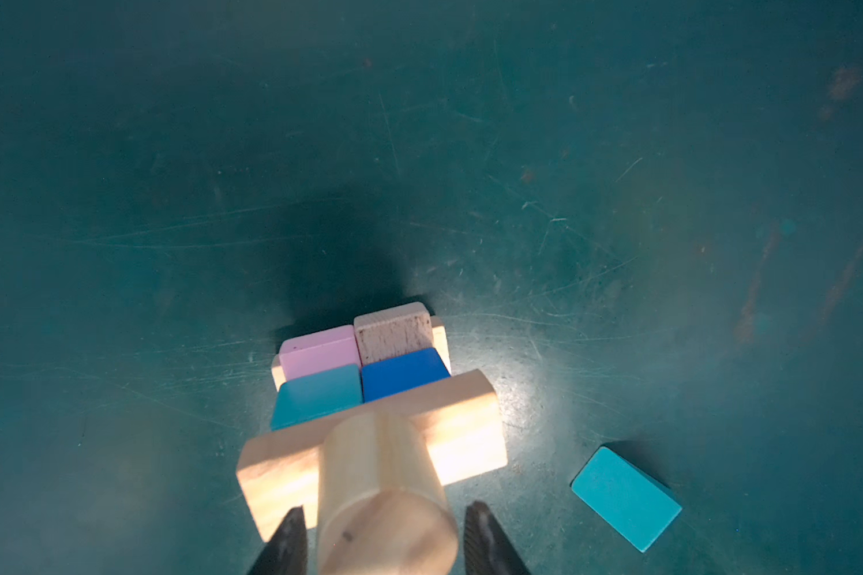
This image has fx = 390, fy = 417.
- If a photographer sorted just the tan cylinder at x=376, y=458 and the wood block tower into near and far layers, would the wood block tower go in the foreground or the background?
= the background
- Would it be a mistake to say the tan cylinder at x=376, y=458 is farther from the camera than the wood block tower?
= yes
